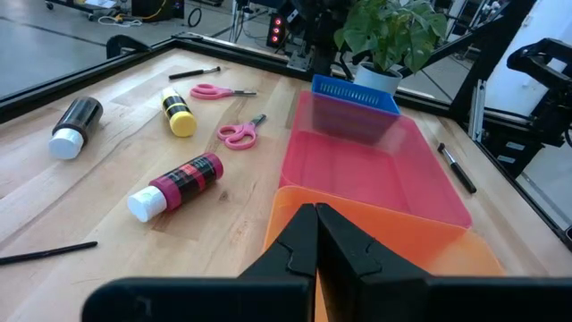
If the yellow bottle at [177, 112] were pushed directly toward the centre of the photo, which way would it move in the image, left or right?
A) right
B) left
A
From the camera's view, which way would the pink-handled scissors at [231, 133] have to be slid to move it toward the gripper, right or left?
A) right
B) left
A
